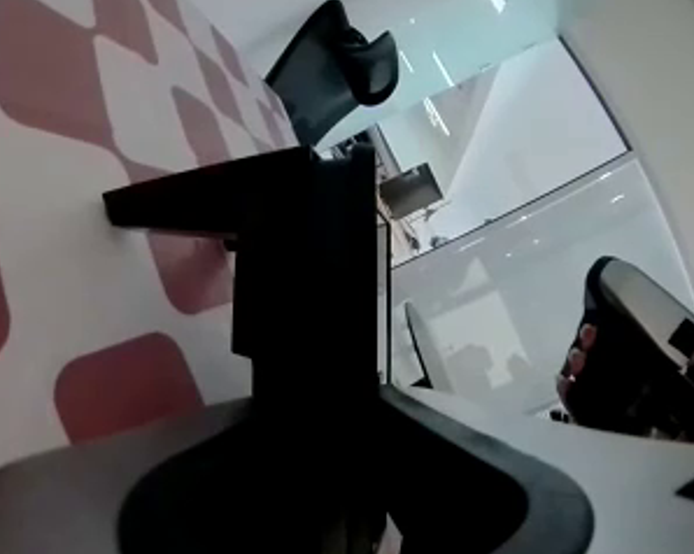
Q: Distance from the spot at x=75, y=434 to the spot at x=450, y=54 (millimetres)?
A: Roughly 2024 millimetres
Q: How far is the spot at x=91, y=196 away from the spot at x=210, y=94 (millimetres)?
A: Roughly 211 millimetres
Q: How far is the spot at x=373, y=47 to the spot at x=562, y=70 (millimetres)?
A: Roughly 1921 millimetres
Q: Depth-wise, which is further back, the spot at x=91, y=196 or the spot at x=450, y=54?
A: The spot at x=450, y=54
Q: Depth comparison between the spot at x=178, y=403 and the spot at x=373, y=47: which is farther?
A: The spot at x=373, y=47
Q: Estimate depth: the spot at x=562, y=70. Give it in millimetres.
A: Roughly 1892 millimetres
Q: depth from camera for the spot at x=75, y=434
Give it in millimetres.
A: Roughly 87 millimetres
